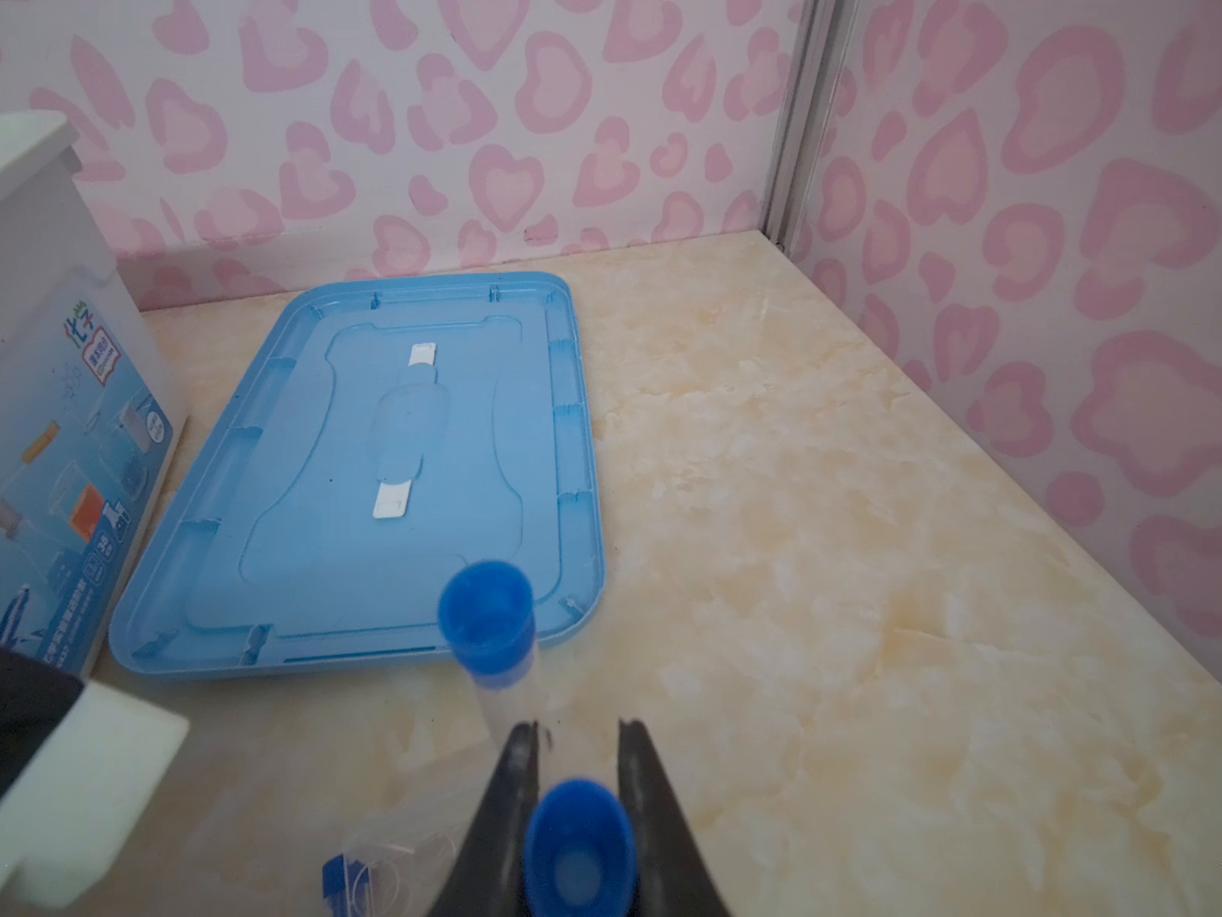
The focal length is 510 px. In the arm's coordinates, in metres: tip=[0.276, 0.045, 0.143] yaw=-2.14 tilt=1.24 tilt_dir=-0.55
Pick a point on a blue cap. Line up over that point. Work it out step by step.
Blue cap: at (581, 867)
Spot straight below the gripper: (590, 878)
Offset right in the picture ≈ 0.002 m
Offset up in the picture ≈ -0.018 m, after correcting for the viewing angle (in raw pixels, the point is above the landing spot)
Picture right, in the arm's axes = (cos(yaw), sin(yaw)) = (cos(-2.14), sin(-2.14)) = (-0.539, -0.842)
Picture up, in the arm's axes = (-sin(yaw), cos(yaw)) = (0.842, -0.539)
Move = offset right × picture right + offset up × picture up = 0.002 × (-0.539, -0.842) + (-0.018) × (0.842, -0.539) = (-0.016, 0.008) m
Target = tip + move = (0.276, 0.045) + (-0.016, 0.008) = (0.260, 0.053) m
Length of the move = √((-0.016)² + 0.008²) = 0.018 m
Lined up already (within 0.02 m)? 0.018 < 0.02, so yes
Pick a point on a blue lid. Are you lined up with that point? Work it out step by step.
Blue lid: at (398, 453)
Spot straight below the gripper: (590, 878)
Offset right in the picture ≈ -0.117 m
Offset up in the picture ≈ 0.207 m
Picture right, in the arm's axes = (cos(yaw), sin(yaw)) = (cos(-2.14), sin(-2.14)) = (-0.539, -0.842)
Picture up, in the arm's axes = (-sin(yaw), cos(yaw)) = (0.842, -0.539)
Move = offset right × picture right + offset up × picture up = -0.117 × (-0.539, -0.842) + 0.207 × (0.842, -0.539) = (0.237, -0.013) m
Target = tip + move = (0.276, 0.045) + (0.237, -0.013) = (0.513, 0.032) m
Length of the move = √(0.237² + (-0.013)²) = 0.237 m
Lined up (within 0.02 m)? 0.237 ≥ 0.02, so no
